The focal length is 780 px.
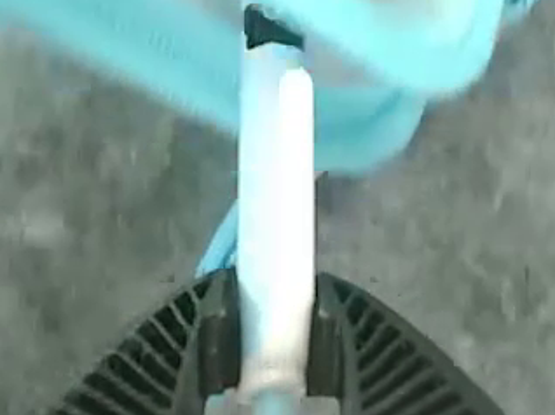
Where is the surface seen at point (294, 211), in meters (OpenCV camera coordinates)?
(0.003, 0.001, 0.136)

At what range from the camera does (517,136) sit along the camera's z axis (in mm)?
230

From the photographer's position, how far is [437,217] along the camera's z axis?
9.02 inches

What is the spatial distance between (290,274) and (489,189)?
0.114 metres

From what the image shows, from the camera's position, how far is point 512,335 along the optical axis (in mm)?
230

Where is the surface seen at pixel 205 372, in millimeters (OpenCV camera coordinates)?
(-11, 25, 119)

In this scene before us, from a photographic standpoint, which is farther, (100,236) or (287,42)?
(100,236)

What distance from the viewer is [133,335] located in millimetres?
115

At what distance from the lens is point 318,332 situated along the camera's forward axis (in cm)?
12.9

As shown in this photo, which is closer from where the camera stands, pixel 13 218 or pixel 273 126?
pixel 273 126

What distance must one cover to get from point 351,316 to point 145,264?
0.112 m

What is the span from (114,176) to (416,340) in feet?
0.437

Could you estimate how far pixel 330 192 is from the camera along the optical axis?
228 millimetres

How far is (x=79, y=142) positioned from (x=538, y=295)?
0.461 feet

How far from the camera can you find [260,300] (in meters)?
0.133

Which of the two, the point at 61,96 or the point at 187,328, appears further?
the point at 61,96

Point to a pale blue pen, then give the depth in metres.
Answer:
[274,190], 0.136 metres

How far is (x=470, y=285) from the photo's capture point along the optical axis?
23.0 cm
